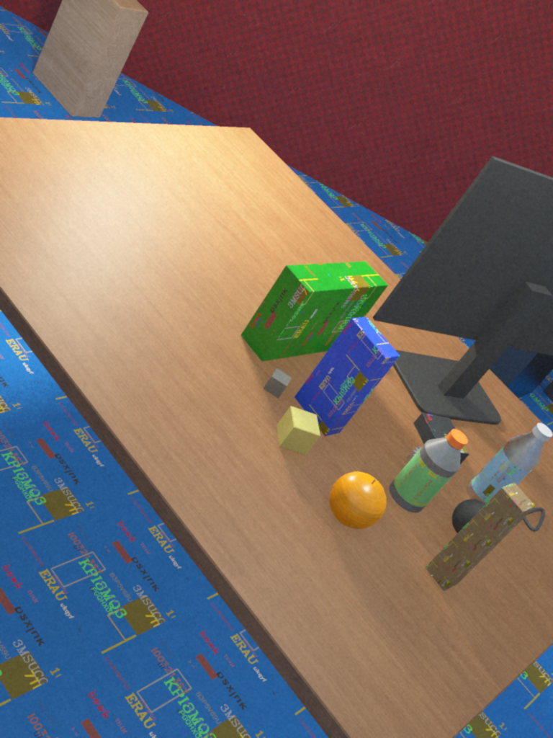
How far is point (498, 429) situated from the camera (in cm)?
189.0

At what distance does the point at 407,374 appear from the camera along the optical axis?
1.846 meters

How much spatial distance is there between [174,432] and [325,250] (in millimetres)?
793

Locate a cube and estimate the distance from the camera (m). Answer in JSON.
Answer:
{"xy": [298, 430], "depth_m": 1.484}

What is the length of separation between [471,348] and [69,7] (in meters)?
2.401

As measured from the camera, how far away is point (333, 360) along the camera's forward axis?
1556 millimetres

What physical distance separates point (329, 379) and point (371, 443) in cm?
14.9

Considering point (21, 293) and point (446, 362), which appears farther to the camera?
point (446, 362)

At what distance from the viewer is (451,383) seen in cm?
184.5

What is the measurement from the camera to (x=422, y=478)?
1.515 m

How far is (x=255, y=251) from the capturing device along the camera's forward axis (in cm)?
191.8

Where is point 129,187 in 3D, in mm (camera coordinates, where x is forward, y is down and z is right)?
(1849, -344, -278)

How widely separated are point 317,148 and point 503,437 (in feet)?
8.612

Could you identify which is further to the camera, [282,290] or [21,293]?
[282,290]

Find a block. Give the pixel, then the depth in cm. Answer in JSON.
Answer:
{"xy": [277, 383], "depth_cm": 158.1}

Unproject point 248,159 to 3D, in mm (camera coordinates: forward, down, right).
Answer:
(2210, -472, -64)

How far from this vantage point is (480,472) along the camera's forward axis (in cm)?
166.4

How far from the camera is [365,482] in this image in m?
1.415
